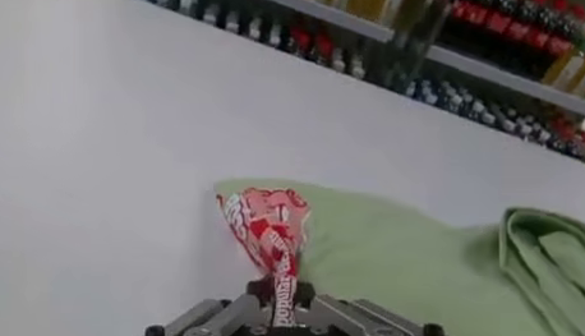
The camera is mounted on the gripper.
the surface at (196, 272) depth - 0.231 m.
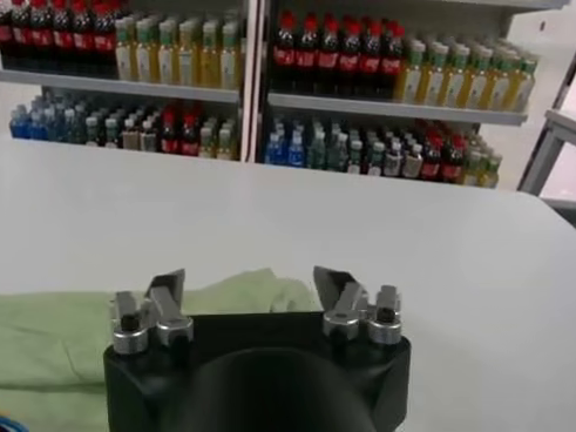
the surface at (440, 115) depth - 1.345 m.
